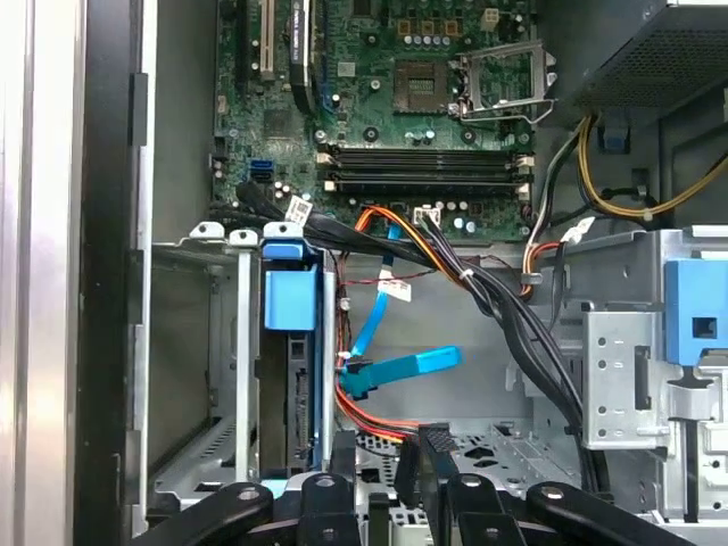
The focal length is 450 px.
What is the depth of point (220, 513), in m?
0.097
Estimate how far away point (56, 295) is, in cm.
35.7
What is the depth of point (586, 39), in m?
0.280
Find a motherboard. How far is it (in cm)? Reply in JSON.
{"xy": [398, 105], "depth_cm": 34.5}
